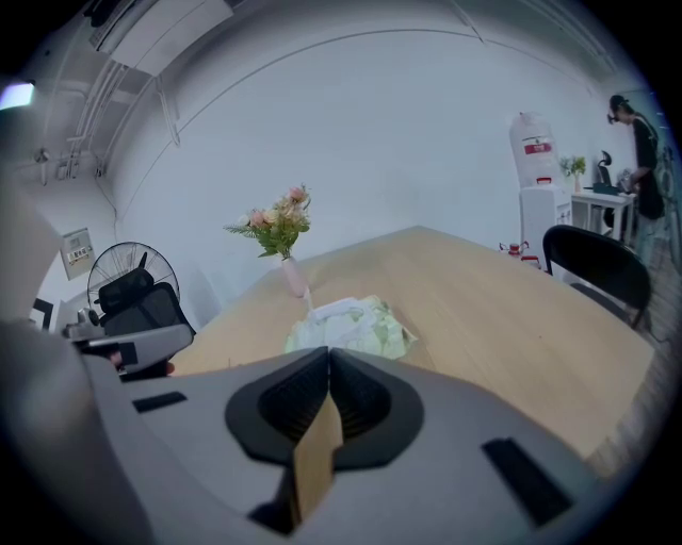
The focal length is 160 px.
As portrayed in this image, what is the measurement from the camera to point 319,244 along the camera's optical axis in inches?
37.69

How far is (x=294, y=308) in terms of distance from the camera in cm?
43.0

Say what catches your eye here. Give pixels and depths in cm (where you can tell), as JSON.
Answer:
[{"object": "pack", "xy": [368, 330], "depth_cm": 18.3}, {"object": "fan", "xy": [143, 260]}]

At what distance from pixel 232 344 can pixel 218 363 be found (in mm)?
65

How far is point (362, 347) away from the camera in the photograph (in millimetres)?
176

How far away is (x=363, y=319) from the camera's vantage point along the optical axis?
0.19 metres

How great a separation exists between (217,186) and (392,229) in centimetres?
118.0

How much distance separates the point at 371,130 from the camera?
2.268 ft

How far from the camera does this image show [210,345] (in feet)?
1.21

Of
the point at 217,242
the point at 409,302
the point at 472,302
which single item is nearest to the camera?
the point at 472,302

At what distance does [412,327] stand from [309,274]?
50.4 cm

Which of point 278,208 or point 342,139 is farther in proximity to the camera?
point 342,139

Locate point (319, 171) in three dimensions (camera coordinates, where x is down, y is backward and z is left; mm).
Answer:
(-554, -809, 90)

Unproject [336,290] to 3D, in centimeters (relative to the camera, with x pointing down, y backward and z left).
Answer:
(5.2, -45.0, -0.2)

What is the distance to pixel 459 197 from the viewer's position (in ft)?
2.47

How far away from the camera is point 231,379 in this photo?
0.197 feet

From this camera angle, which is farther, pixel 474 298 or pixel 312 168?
pixel 312 168

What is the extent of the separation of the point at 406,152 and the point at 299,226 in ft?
2.56
